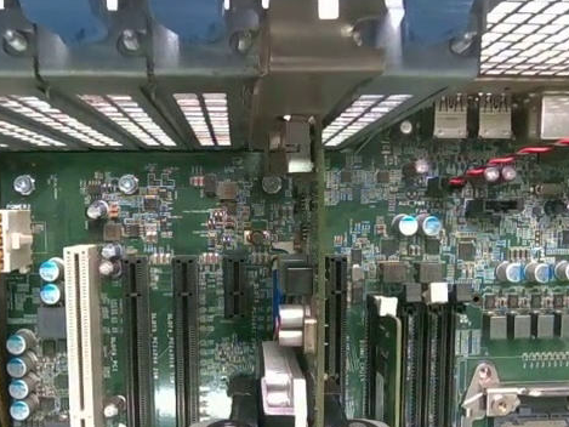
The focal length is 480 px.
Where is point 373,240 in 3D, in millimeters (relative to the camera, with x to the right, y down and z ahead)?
(37, 12, 202)

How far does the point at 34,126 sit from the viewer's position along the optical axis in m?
0.136

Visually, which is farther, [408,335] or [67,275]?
[408,335]

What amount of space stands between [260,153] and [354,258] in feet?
0.194

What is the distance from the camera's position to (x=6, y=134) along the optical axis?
0.483 ft

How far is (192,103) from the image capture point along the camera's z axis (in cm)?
11.2

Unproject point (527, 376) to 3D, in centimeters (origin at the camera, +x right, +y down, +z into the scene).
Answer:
(10.6, 7.2, 20.9)

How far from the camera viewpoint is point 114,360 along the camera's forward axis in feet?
0.626

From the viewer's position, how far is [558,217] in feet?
0.688

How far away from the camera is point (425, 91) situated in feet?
0.344

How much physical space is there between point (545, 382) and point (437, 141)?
4.60 inches

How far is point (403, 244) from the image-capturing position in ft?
0.668

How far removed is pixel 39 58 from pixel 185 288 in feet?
0.403

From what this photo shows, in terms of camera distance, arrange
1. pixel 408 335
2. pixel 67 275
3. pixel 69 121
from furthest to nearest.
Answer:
pixel 408 335 > pixel 67 275 > pixel 69 121

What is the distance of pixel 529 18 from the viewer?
0.398ft

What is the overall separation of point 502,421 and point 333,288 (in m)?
0.097

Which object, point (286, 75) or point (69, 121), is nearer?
point (286, 75)
